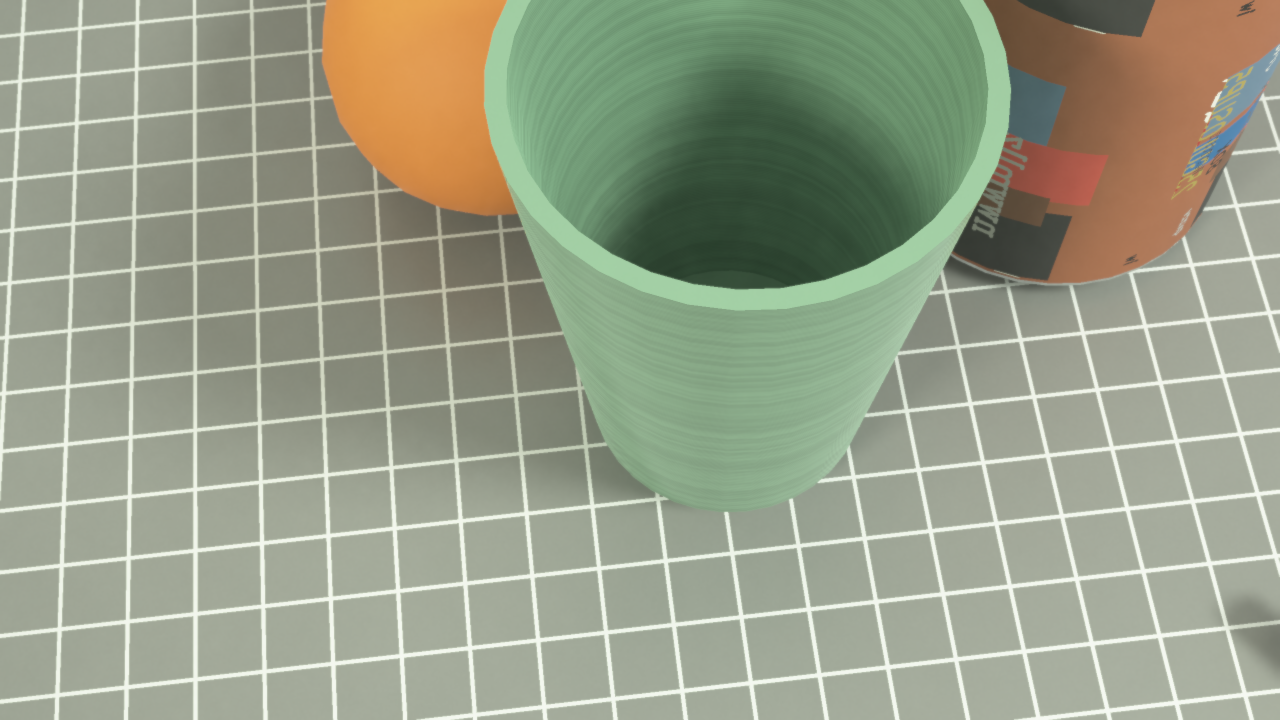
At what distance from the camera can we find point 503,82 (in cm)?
24.1

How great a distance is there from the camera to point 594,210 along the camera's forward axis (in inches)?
11.59

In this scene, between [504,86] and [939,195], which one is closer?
[504,86]

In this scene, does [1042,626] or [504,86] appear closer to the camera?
[504,86]

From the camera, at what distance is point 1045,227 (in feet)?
1.020

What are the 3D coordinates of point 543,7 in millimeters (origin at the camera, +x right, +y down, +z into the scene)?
(-14, -49, 251)

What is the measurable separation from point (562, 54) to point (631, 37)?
0.051 ft

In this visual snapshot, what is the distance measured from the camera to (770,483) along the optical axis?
30.0 centimetres

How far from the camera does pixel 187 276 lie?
0.337 m

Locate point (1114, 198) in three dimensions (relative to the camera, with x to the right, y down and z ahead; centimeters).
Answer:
(8.0, -2.7, 30.1)

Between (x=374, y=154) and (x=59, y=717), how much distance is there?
11.0 centimetres

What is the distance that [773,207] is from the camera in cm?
31.3

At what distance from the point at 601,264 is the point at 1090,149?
0.331 ft

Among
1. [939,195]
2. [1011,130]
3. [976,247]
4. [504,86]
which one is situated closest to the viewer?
[504,86]

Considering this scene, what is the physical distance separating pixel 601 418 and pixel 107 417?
3.66 inches

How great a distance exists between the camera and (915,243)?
22.8 centimetres

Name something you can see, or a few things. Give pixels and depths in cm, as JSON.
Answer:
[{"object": "cup", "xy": [742, 201], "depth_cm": 31.4}]

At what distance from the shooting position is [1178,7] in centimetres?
25.5
